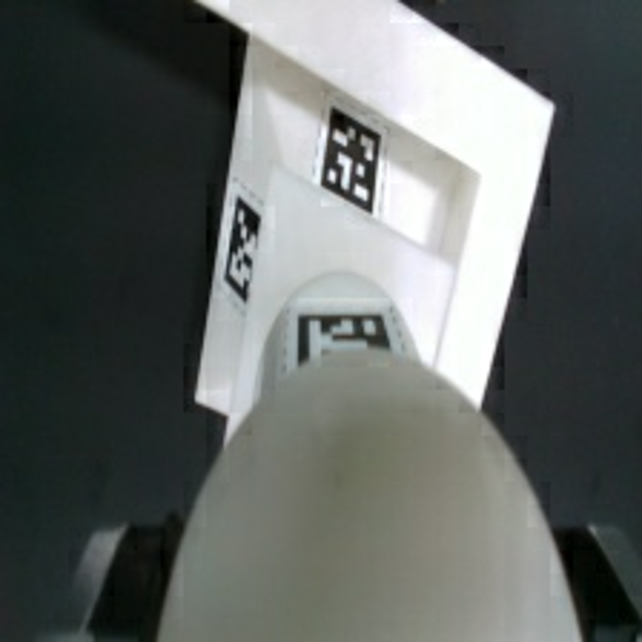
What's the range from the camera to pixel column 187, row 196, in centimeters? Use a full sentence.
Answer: The distance between the lens and pixel column 187, row 196 is 19 cm.
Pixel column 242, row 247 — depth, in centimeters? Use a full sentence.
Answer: Seen from the camera, pixel column 242, row 247 lies at a depth of 18 cm.
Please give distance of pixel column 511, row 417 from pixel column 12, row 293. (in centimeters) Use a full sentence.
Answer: The Euclidean distance from pixel column 511, row 417 to pixel column 12, row 293 measures 22 cm.
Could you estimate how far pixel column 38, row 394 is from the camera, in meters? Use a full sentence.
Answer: Looking through the camera, pixel column 38, row 394 is about 0.20 m away.
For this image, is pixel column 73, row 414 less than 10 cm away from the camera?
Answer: Nope.
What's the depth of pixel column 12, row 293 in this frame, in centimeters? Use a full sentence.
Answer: In this image, the depth of pixel column 12, row 293 is roughly 19 cm.
